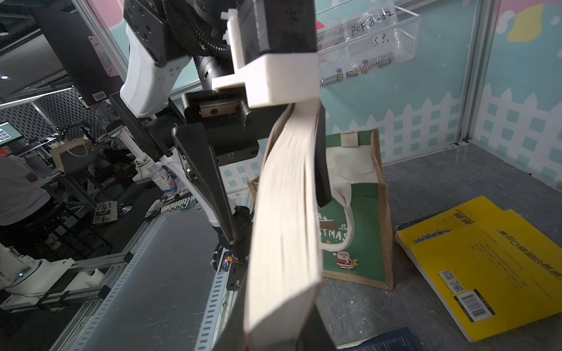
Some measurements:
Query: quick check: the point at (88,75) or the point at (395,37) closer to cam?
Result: The point at (395,37)
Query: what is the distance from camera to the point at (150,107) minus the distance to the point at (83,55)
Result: -27.9 cm
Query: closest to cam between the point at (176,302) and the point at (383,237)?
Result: The point at (383,237)
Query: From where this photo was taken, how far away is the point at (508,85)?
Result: 52.7 cm
